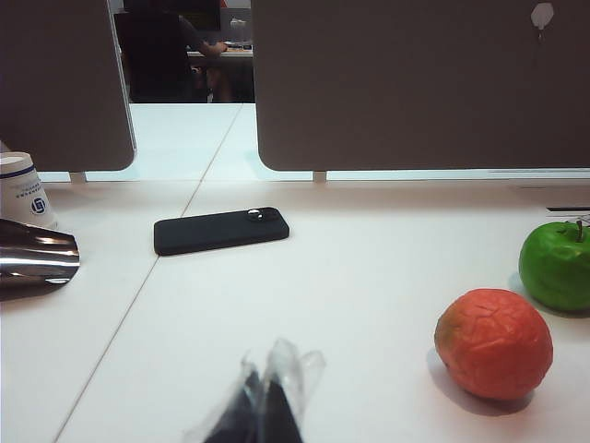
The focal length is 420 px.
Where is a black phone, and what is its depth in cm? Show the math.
Pixel: (222, 230)
Edge pixels: (154, 239), (285, 223)
Span in pixels = √((285 − 154)² + (239 − 223)²) = 132 px
Real span ≈ 16.1 cm
Distance from the camera = focal length × real span ÷ span in pixels = 420 × 16.1 ÷ 132 = 51.2 cm
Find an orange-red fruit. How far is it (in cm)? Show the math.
Pixel: (495, 344)
Edge pixels: (456, 383), (533, 306)
Span in pixels = √((533 − 456)² + (383 − 306)²) = 109 px
Real span ≈ 7.3 cm
Distance from the camera = focal length × real span ÷ span in pixels = 420 × 7.3 ÷ 109 = 28.1 cm
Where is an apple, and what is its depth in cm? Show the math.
Pixel: (555, 264)
Edge pixels: (554, 221), (554, 310)
Span in pixels = 310 − 221 = 89 px
Real span ≈ 8.2 cm
Distance from the camera = focal length × real span ÷ span in pixels = 420 × 8.2 ÷ 89 = 38.7 cm
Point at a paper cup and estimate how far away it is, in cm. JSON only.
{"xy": [23, 191], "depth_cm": 50.2}
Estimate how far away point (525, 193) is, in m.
0.658
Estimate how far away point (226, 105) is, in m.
1.326
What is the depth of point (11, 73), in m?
0.591
